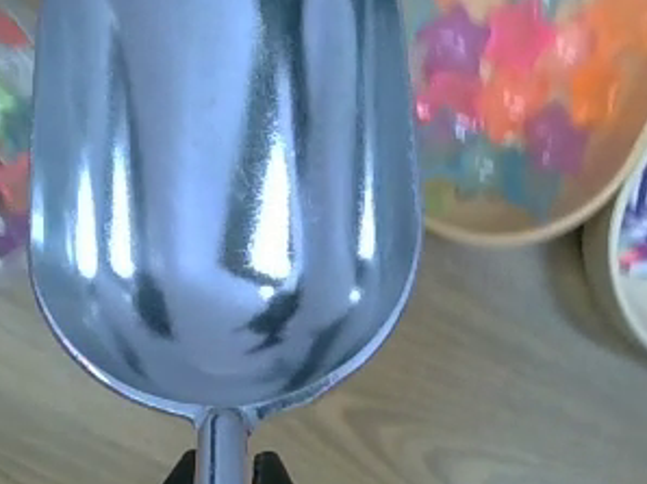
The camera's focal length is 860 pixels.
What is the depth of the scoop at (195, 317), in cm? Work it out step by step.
Real span ≈ 4.4 cm
Edge pixels: (46, 317), (396, 317)
Span in the image = 396 − 46 = 350 px
Distance = focal length × real span ÷ span in the image = 860 × 4.4 ÷ 350 = 10.8 cm
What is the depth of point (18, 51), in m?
0.28
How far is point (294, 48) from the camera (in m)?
0.10
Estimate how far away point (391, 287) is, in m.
0.11
